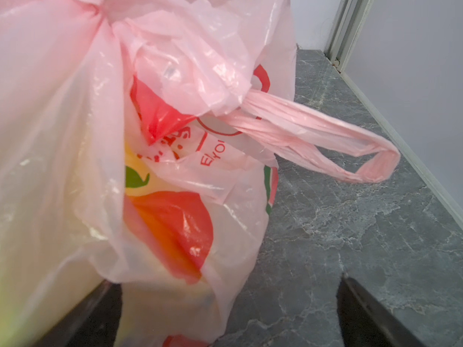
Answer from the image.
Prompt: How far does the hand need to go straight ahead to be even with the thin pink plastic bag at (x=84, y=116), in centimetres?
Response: 0.7 cm

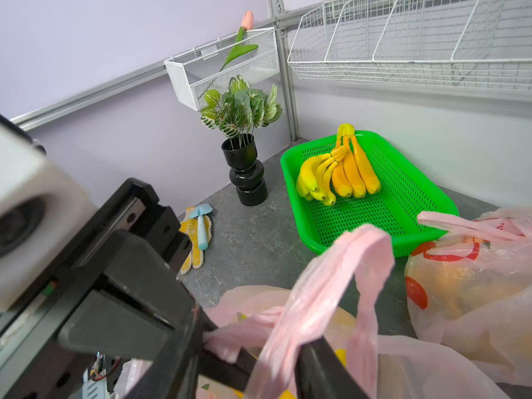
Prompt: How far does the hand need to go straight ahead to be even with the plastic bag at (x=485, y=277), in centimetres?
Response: 14.8 cm

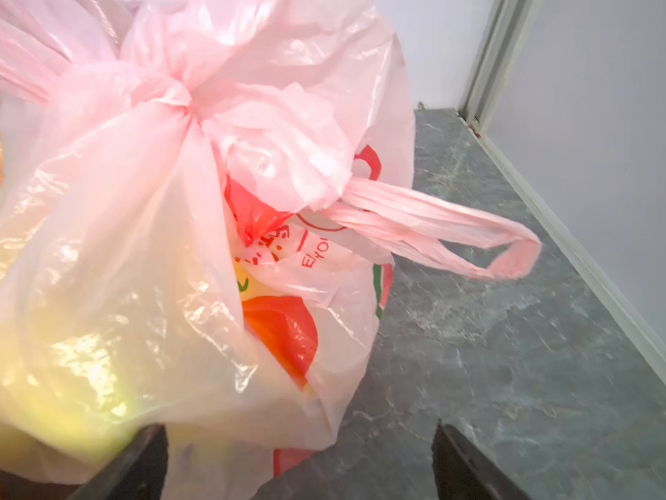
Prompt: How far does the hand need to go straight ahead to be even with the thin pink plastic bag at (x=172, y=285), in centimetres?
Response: 1.3 cm

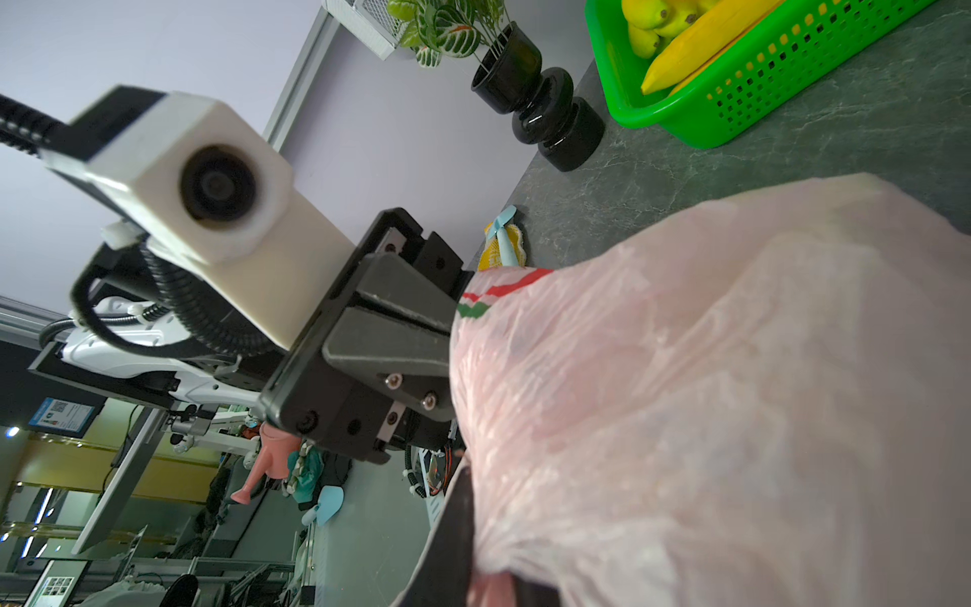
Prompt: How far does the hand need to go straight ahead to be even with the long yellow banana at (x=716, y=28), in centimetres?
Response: 29.0 cm

